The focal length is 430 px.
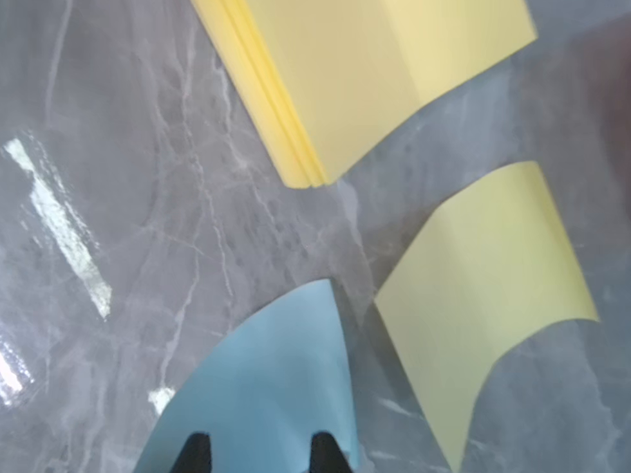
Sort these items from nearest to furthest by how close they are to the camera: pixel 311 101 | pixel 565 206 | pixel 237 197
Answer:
pixel 311 101 < pixel 237 197 < pixel 565 206

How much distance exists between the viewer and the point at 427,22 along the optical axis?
11.2cm

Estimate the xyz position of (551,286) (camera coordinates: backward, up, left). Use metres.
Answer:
(-0.142, -0.013, -0.070)

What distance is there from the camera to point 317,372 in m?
0.131

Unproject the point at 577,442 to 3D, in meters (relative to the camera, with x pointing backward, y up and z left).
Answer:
(-0.163, -0.064, -0.087)

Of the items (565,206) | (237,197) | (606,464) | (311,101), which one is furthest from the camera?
(606,464)

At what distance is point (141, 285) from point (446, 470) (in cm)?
11.3

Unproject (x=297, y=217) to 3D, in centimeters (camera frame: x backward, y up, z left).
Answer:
(-12.2, 0.5, 0.6)

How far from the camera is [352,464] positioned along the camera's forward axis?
14.3cm

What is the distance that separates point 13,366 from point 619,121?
188 millimetres

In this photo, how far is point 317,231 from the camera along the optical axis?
0.125 meters

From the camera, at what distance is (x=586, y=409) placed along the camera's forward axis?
0.161 meters

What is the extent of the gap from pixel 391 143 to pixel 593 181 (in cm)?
6.6

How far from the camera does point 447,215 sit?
0.132 m

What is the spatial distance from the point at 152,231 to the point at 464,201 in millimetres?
90

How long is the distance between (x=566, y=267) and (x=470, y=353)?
37mm

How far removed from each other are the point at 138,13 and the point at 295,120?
5.0cm

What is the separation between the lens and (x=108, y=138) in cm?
10.5

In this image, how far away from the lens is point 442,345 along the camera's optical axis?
0.124 meters

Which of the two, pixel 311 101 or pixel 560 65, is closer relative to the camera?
pixel 311 101

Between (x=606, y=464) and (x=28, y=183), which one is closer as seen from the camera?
(x=28, y=183)

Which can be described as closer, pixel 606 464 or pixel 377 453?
pixel 377 453

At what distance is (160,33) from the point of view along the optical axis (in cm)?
10.3
